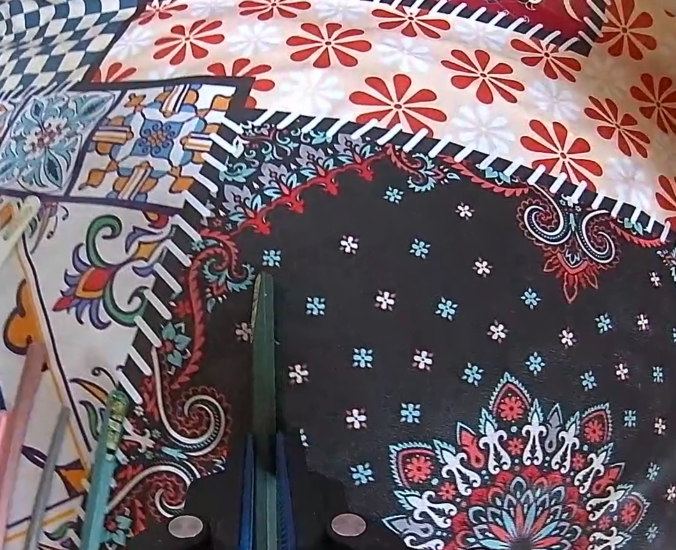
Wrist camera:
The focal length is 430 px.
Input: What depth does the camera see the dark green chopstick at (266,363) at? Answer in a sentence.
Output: In camera coordinates, the dark green chopstick at (266,363) has a depth of 12.8cm.
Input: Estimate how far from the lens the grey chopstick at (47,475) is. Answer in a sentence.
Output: From the lens, the grey chopstick at (47,475) is about 11.5cm away.
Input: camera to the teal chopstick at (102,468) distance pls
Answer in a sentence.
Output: The distance from the camera to the teal chopstick at (102,468) comes out to 11.3cm.
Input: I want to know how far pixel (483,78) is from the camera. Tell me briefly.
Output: Looking through the camera, pixel (483,78) is about 17.9cm away.
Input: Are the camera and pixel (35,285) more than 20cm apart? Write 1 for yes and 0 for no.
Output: 0
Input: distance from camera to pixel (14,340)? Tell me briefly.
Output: From the viewpoint of this photo, pixel (14,340) is 13.4cm away.
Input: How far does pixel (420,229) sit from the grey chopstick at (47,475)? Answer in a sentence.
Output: Going straight from the grey chopstick at (47,475) to pixel (420,229) covers 16.0cm.
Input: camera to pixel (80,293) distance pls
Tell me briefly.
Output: The estimated depth of pixel (80,293) from the camera is 14.1cm.
